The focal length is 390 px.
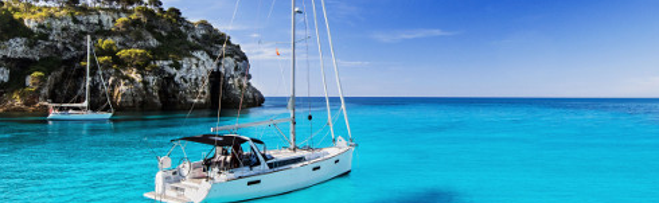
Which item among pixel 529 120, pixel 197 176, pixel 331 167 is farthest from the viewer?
pixel 529 120

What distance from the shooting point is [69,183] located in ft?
56.6

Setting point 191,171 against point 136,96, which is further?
point 136,96

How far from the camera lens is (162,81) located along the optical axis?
7318 centimetres

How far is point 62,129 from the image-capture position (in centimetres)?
4004

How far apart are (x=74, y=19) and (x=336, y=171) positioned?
82.2 meters

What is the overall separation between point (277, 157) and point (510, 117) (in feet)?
211

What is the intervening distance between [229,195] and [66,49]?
77.8 meters

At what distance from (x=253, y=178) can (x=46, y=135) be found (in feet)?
104

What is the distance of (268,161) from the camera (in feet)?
48.2

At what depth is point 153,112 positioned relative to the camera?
6773 centimetres

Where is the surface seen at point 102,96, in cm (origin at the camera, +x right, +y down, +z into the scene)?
(-4083, -95, 6936)

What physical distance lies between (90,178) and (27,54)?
69.1 meters

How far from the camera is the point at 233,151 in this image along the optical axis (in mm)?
13698

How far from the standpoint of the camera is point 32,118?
51631mm

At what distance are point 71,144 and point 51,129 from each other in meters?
13.4

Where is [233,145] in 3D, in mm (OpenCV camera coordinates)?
(-3434, 1584, 13730)

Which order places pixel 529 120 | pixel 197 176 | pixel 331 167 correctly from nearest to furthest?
1. pixel 197 176
2. pixel 331 167
3. pixel 529 120

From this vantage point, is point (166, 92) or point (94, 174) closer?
point (94, 174)

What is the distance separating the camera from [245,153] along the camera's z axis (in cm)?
1450

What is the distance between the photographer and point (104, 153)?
1002 inches

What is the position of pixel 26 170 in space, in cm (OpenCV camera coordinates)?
(-1572, 356, 1995)

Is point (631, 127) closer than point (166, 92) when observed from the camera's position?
Yes
